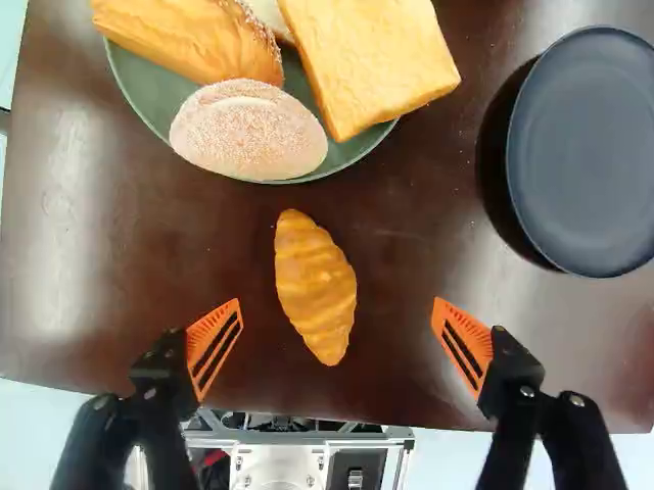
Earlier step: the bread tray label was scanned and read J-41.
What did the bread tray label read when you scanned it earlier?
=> J-41
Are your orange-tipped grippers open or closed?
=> I can't tell for sure
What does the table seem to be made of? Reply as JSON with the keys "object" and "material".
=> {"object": "table", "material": "dark wood"}
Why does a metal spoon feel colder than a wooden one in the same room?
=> Metal conducts heat away from your hand faster than wood does.
Please tell me the depth of the green plate at (x=357, y=153) as seen from the camera. Give it in centimetres. A rough figure will do.
=> Seen from the camera, the green plate at (x=357, y=153) lies at a depth of 21 cm.
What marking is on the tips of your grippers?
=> Dark stripes or slots
